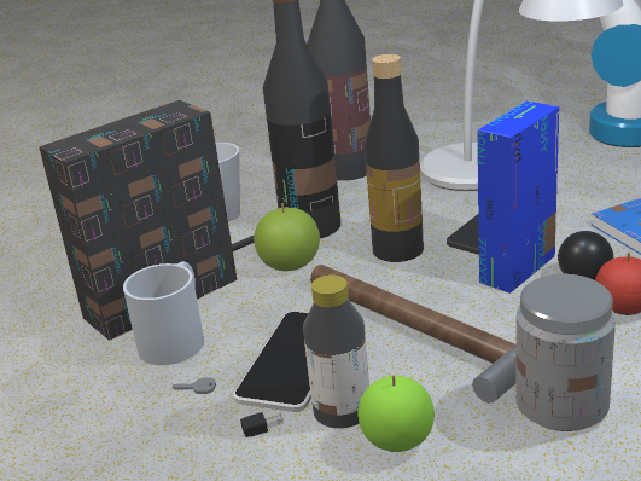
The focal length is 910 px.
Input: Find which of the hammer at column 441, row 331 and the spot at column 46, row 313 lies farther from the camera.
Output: The spot at column 46, row 313
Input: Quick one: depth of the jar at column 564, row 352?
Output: About 72.2 cm
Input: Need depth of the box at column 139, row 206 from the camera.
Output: About 92.5 cm
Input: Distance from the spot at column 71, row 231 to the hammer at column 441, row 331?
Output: About 38.2 cm
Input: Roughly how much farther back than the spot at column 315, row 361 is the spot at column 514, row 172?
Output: About 12.8 cm
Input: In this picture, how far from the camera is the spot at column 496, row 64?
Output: About 162.5 cm
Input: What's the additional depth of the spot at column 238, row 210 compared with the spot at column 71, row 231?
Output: About 26.2 cm
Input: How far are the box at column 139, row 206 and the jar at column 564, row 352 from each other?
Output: About 44.6 cm
